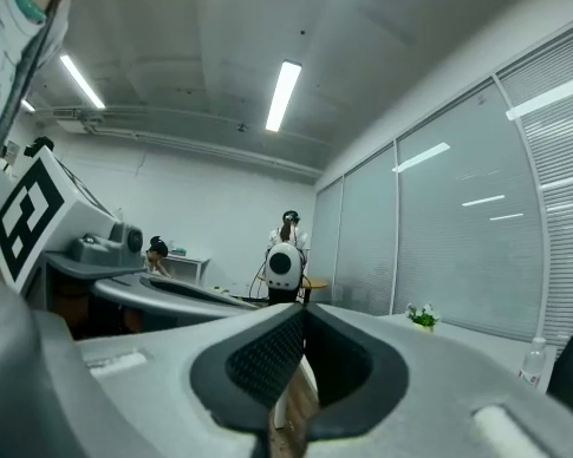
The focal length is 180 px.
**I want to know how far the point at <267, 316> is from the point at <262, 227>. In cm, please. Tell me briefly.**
Looks like 350 centimeters.

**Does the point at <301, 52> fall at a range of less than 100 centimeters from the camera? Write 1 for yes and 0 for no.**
0

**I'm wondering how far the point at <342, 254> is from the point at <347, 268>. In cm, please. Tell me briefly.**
Roughly 26 centimeters.

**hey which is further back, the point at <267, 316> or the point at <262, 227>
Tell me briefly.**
Looks like the point at <262, 227>.

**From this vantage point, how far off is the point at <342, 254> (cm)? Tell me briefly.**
239 centimeters from the camera.

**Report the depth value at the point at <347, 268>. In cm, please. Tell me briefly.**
Looks like 218 centimeters.

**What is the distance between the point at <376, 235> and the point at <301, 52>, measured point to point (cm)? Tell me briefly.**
Close to 269 centimeters.

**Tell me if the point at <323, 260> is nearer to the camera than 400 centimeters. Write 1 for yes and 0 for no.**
1

